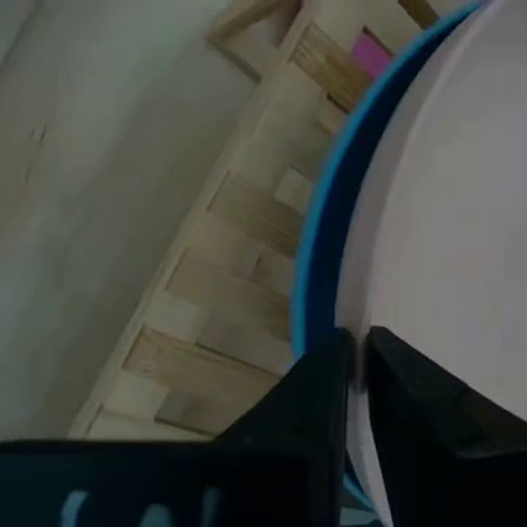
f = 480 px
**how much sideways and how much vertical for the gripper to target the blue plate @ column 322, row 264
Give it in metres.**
left: 0.009 meters; up: 0.011 meters

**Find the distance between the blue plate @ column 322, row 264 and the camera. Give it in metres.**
around 0.132 meters

